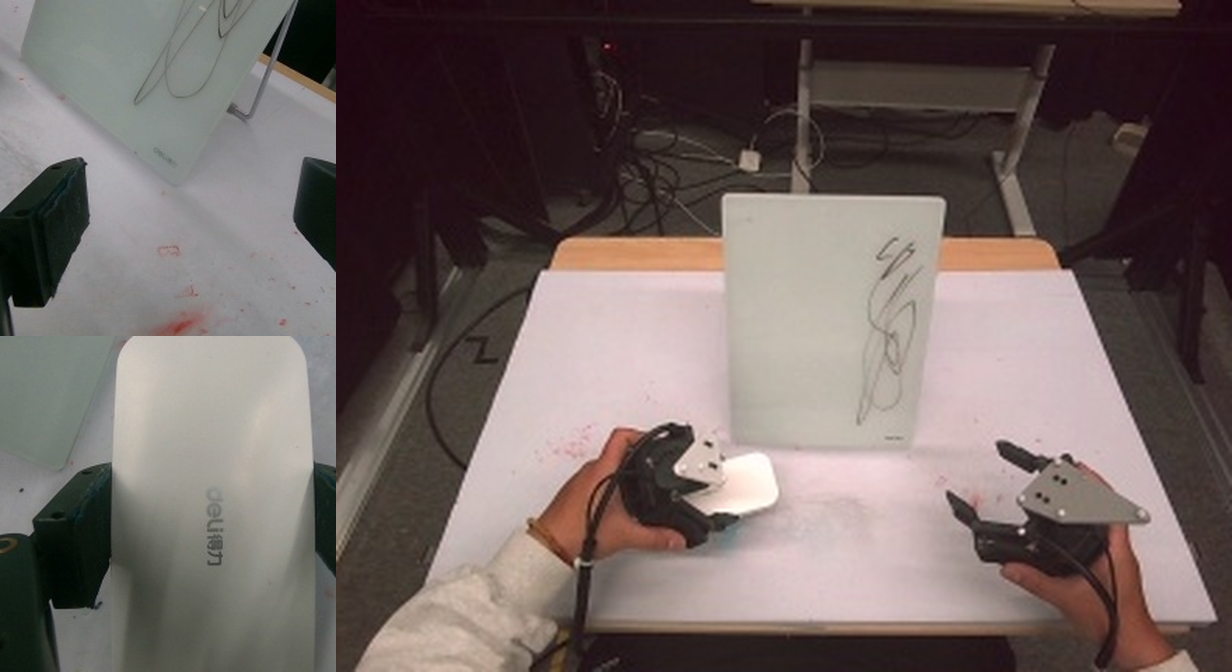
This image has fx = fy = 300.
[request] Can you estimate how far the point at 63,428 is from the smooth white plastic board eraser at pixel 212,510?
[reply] 4 inches
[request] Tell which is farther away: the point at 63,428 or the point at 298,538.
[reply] the point at 63,428
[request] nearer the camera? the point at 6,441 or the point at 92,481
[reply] the point at 92,481
